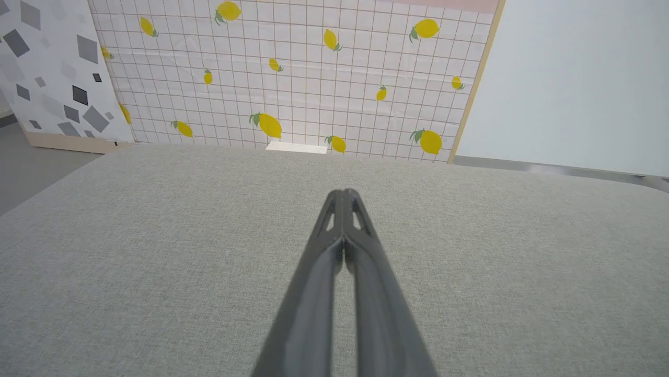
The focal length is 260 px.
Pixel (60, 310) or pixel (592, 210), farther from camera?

Pixel (592, 210)

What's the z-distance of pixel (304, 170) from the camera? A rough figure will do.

37 cm

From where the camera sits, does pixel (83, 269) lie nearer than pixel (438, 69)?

Yes

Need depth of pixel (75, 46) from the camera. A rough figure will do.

78 cm

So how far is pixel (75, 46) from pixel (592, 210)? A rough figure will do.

134 cm

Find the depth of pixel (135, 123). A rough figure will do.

92 cm

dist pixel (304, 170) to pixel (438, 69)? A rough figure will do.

59 cm

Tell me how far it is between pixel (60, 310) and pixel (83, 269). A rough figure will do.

4 cm

